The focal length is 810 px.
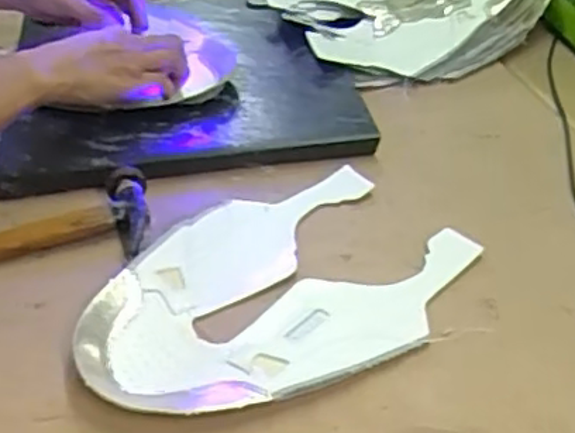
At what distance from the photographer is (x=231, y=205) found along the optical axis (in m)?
0.614

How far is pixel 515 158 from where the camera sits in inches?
25.71

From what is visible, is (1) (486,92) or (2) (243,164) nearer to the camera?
(2) (243,164)

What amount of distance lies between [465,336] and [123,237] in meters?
0.249

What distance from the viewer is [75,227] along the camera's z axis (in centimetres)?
57.5

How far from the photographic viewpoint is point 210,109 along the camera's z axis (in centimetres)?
68.4

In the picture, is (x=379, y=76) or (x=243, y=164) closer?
(x=243, y=164)

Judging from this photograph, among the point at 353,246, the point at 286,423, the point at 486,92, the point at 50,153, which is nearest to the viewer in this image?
the point at 286,423

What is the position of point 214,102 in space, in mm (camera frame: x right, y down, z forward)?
(-62, -98, 692)

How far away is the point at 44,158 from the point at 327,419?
314 millimetres

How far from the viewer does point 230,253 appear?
577mm

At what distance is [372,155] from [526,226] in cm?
14.0

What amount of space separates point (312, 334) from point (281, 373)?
3.9cm

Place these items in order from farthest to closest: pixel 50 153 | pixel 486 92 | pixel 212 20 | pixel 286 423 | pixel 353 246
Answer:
pixel 212 20 → pixel 486 92 → pixel 50 153 → pixel 353 246 → pixel 286 423

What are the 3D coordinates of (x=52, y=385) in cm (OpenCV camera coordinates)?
(-13.7, 9.9, 48.5)

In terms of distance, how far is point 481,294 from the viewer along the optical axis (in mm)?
543

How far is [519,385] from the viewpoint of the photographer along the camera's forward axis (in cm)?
48.3

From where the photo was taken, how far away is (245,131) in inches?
26.22

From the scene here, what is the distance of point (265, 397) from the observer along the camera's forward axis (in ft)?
1.528

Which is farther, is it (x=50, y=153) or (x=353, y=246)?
(x=50, y=153)

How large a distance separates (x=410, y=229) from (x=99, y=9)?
0.362 m

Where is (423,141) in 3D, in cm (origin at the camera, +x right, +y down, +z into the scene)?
(11.5, -6.3, 68.2)

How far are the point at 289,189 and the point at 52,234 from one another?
18.0cm
